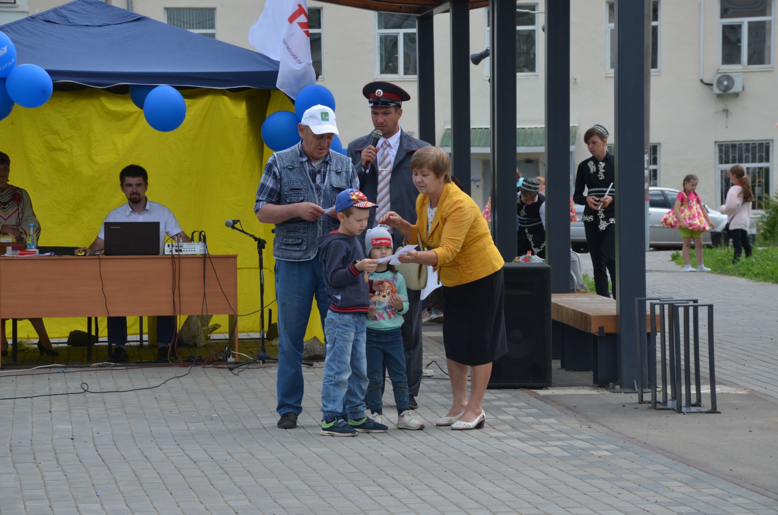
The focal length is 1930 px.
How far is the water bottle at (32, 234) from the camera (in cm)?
1757.6
